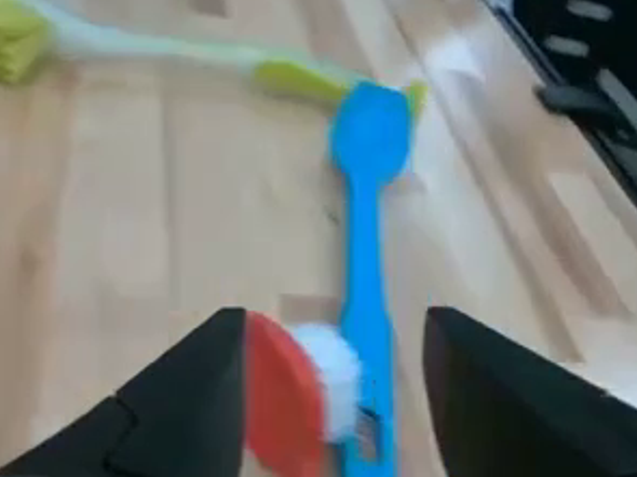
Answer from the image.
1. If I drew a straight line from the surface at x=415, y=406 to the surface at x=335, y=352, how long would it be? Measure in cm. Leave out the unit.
5
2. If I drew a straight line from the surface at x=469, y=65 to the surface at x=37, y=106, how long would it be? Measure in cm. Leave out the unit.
29
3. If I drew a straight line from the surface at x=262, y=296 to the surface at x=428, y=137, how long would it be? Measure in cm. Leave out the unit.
17
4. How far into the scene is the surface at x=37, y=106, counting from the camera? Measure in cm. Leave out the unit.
31
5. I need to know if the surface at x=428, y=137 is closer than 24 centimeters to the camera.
No
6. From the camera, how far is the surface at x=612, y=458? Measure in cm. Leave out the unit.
6
